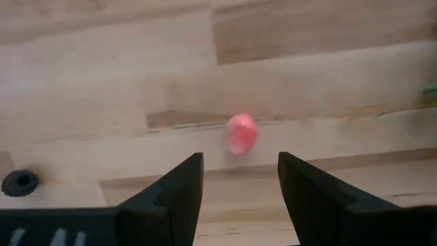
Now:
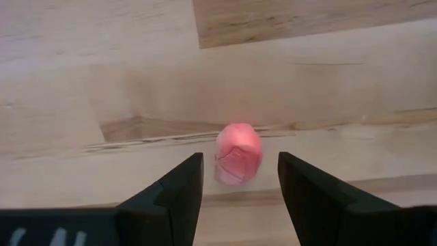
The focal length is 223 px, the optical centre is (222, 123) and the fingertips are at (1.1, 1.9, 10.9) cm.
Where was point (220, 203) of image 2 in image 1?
[225, 175]
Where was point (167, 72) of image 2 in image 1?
[195, 79]
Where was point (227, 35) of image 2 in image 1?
[237, 55]
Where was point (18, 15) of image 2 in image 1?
[100, 41]
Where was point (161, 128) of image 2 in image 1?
[189, 117]
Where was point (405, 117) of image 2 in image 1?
[352, 112]
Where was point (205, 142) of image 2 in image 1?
[218, 128]
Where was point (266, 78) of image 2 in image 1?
[261, 83]
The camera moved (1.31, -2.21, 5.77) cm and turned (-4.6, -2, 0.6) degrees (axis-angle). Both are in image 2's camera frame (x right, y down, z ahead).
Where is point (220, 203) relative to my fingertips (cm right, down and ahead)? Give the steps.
Match in image 1: (225, 175)
Lens distortion: small
Corrected for the turn = (225, 175) rotated by (4.6, 2, -0.6) degrees = (233, 156)
Parallax in y = 156 − 203 = -47 px
Pixels from centre = 156 − 123 = 33 px
Depth = (focal length × move down − pixels from centre × move ahead) ÷ parallax = (223 × (-2.21) − 33 × 5.77) ÷ (-47) = (-492.83 − 190.41) ÷ (-47) = -683.24 ÷ (-47) = 14.5 cm
Right of the camera = (x − centre x) × depth ÷ focal length = (220 − 222) × 14.5 ÷ 223 = -0.1 cm
Down from the camera = (y − centre y) × depth ÷ focal length = (203 − 123) × 14.5 ÷ 223 = 5.2 cm
From the fingertips = (right, down, depth) − fingertips = (-0.1, 5.2, 14.5) − (1.1, 1.9, 10.9) = (-1.2, 3.3, 3.6) cm
Is that point where the fingertips would close? no
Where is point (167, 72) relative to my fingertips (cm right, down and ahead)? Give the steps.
Match in image 1: (195, 79)
Lens distortion: small
Corrected for the turn = (195, 79) rotated by (4.6, 2, -0.6) degrees = (202, 61)
Parallax in x = 202 − 167 = 35 px
Pixels from centre = 202 − 222 = -20 px
Depth = (focal length × move right − pixels from centre × move ahead) ÷ parallax = (223 × 1.31 − (-20) × 5.77) ÷ 35 = (292.13 − (-115.4)) ÷ 35 = 407.53 ÷ 35 = 11.6 cm
Right of the camera = (x − centre x) × depth ÷ focal length = (167 − 222) × 11.6 ÷ 223 = -2.9 cm
Down from the camera = (y − centre y) × depth ÷ focal length = (72 − 123) × 11.6 ÷ 223 = -2.7 cm
From the fingertips = (right, down, depth) − fingertips = (-2.9, -2.7, 11.6) − (1.1, 1.9, 10.9) = (-4.0, -4.6, 0.7) cm
Is that point where the fingertips would close? no
